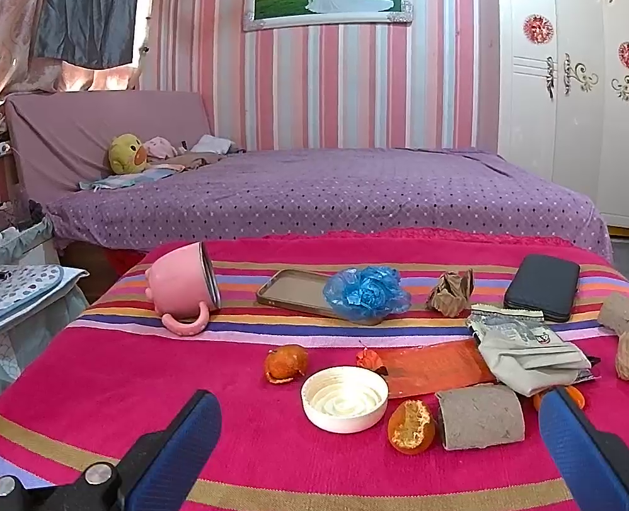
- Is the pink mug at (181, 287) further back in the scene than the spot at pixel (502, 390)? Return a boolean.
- true
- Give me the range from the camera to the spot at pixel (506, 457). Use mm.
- roughly 201 mm
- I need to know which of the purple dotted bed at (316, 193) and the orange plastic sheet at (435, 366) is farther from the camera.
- the purple dotted bed
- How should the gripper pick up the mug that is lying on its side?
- Grip it gently by the handle or rim and lift it slowly so it doesn't roll away.
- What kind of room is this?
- A bedroom
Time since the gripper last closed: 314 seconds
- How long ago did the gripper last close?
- 314 seconds ago
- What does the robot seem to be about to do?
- Tidy up scattered items and rubbish
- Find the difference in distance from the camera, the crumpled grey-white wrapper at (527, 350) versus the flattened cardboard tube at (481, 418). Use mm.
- roughly 33 mm
